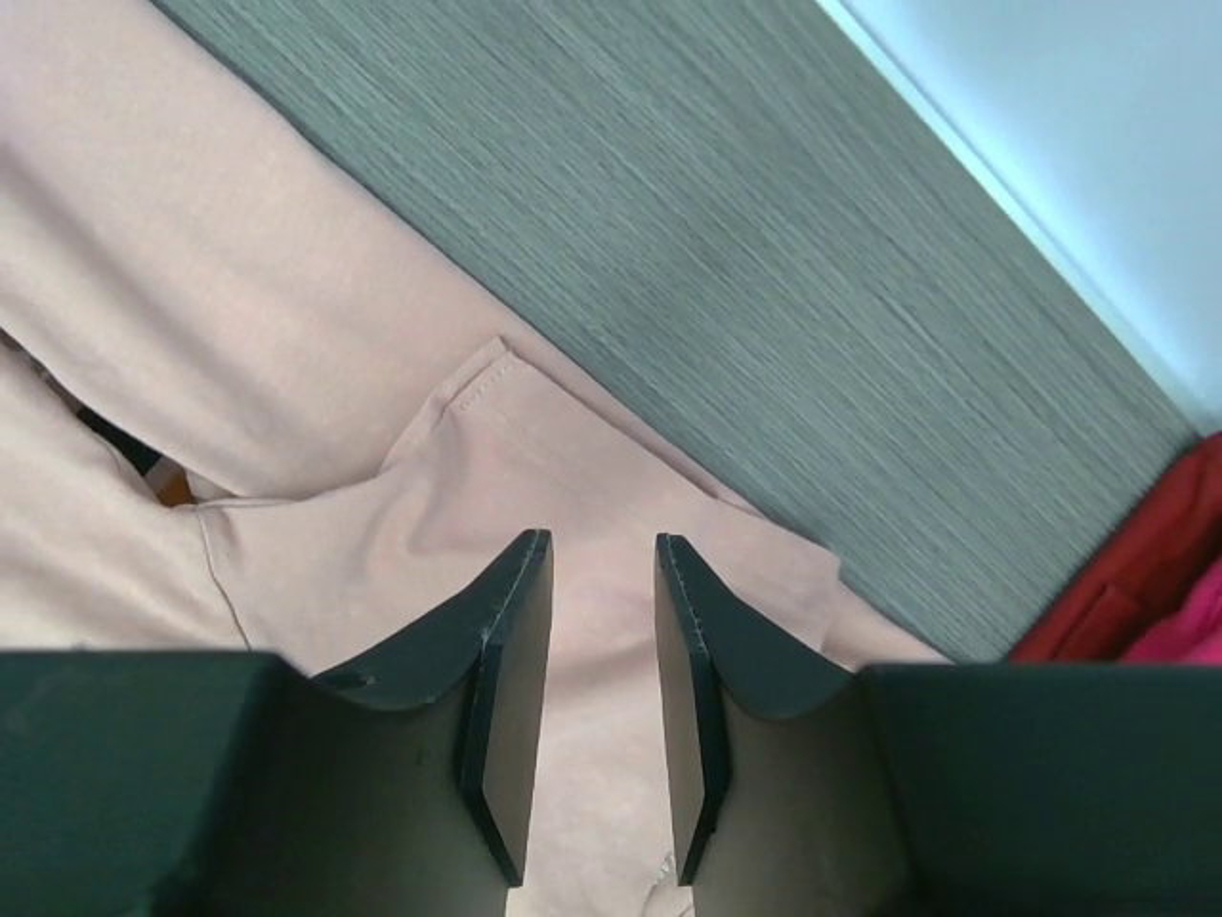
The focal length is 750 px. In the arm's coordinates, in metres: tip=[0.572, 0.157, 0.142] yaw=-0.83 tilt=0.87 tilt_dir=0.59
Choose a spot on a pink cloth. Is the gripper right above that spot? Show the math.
Pink cloth: at (1190, 635)
Where the gripper would land: (547, 503)
Gap right in the image ~ 0.224 m
Gap up in the image ~ -0.046 m
Image right, in the arm's axes = (cos(yaw), sin(yaw)) = (cos(-0.83), sin(-0.83)) = (0.675, -0.738)
Image up, in the arm's axes = (-sin(yaw), cos(yaw)) = (0.738, 0.675)
Move = gap right * image right + gap up * image up = 0.224 * (0.675, -0.738) + (-0.046) * (0.738, 0.675) = (0.117, -0.196) m
New position = tip + move = (0.572, 0.157) + (0.117, -0.196) = (0.689, -0.039) m
Distance to move = sqrt(0.117**2 + (-0.196)**2) = 0.228 m
Lined up (within 0.02 m)? 0.228 >= 0.02, so no
